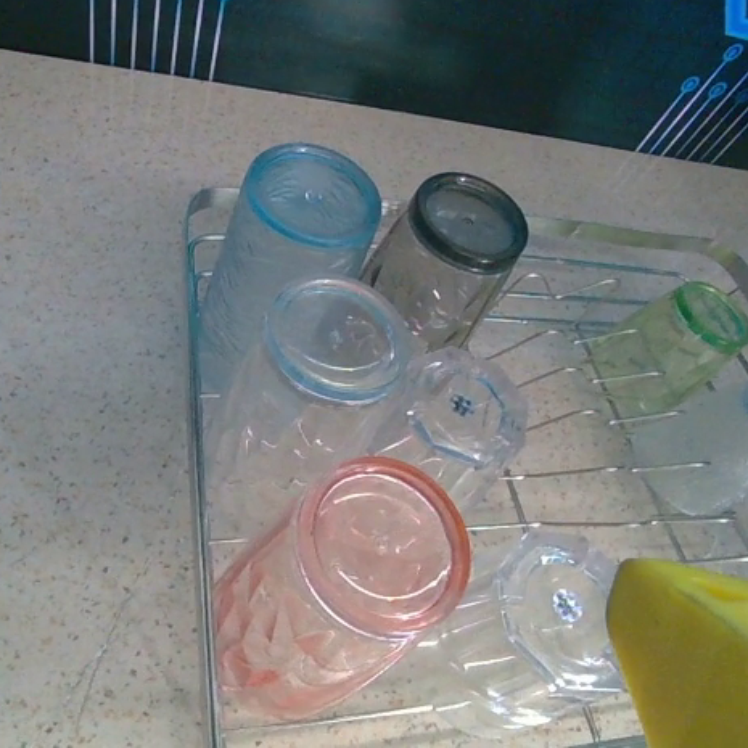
**Question:** Is the smoky dark cup located at (454, 250) leftwards compared to the claw? Reply YES or NO.
**Answer:** NO

**Question:** Is the pale green cup located at (671, 338) leftwards compared to the claw? Reply YES or NO.
**Answer:** NO

**Question:** Is the red-pink cup located at (333, 595) leftwards compared to the claw? Reply YES or NO.
**Answer:** NO

